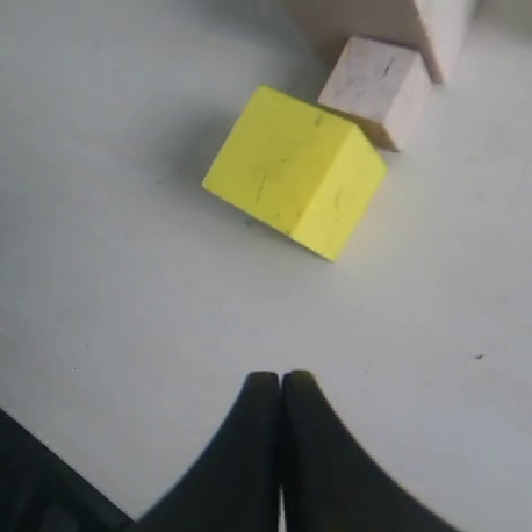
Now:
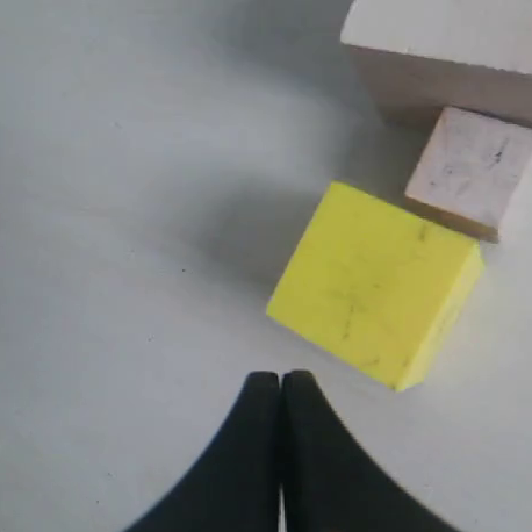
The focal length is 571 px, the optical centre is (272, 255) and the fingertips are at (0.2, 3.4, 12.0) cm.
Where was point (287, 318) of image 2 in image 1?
[216, 188]
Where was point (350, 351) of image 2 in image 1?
[260, 209]
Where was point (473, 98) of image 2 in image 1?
[365, 23]
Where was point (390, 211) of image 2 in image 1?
[297, 105]
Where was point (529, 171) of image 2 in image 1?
[410, 83]
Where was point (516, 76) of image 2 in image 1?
out of view
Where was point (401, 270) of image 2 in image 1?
[301, 147]
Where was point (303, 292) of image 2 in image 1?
[230, 168]
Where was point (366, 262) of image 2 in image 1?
[277, 143]
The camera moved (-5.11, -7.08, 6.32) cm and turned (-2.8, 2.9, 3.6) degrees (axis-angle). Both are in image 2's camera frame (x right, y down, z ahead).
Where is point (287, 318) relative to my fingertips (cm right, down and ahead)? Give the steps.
In image 1: (216, 188)
Lens distortion: small
Corrected for the turn = (216, 188) rotated by (2.8, -2.9, -3.6) degrees = (181, 164)
Parallax in y = 164 - 318 = -154 px
Pixels from centre = 164 - 255 = -91 px
Depth = (focal length × move down - pixels from centre × move ahead) / parallax = (571 × (-7.08) - (-91) × 6.32) / (-154) = (-4042.68 - (-575.12)) / (-154) = -3467.56 / (-154) = 22.5 cm
Right of the camera = (x - centre x) × depth / focal length = (287 - 272) × 22.5 / 571 = 0.6 cm
Down from the camera = (y - centre y) × depth / focal length = (318 - 255) × 22.5 / 571 = 2.5 cm
Offset = (right, down, depth) - fingertips = (0.6, 2.5, 22.5) - (0.2, 3.4, 12.0) = (0.4, -0.9, 10.5) cm
Between the fingers? no
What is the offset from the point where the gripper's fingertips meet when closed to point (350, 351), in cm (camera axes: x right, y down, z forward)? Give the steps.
In image 1: (260, 209)
Lens distortion: small
Corrected for the turn = (260, 209) rotated by (2.8, -2.9, -3.6) degrees = (227, 182)
Parallax in y = 182 - 351 = -169 px
Pixels from centre = 182 - 255 = -73 px
Depth = (focal length × move down - pixels from centre × move ahead) / parallax = (571 × (-7.08) - (-73) × 6.32) / (-169) = (-4042.68 - (-461.36)) / (-169) = -3581.32 / (-169) = 21.2 cm
Right of the camera = (x - centre x) × depth / focal length = (350 - 272) × 21.2 / 571 = 2.9 cm
Down from the camera = (y - centre y) × depth / focal length = (351 - 255) × 21.2 / 571 = 3.6 cm
Offset = (right, down, depth) - fingertips = (2.9, 3.6, 21.2) - (0.2, 3.4, 12.0) = (2.7, 0.2, 9.2) cm
Between the fingers? no
